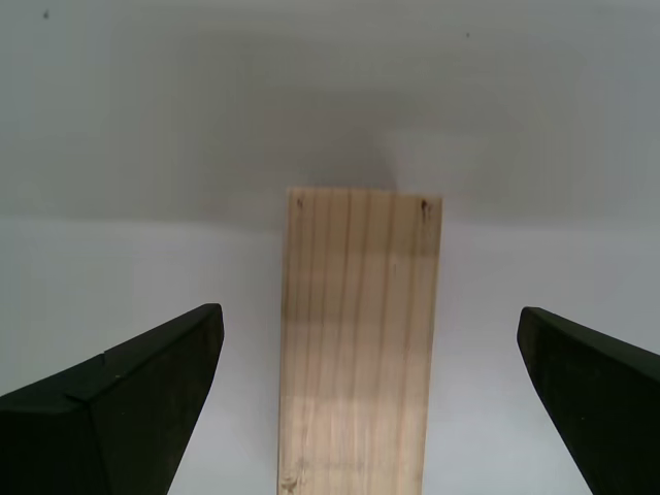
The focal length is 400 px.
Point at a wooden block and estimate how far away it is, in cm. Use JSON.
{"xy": [361, 248], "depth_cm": 9.2}
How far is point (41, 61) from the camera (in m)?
0.141
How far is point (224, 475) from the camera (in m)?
0.165
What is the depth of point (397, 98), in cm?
14.5
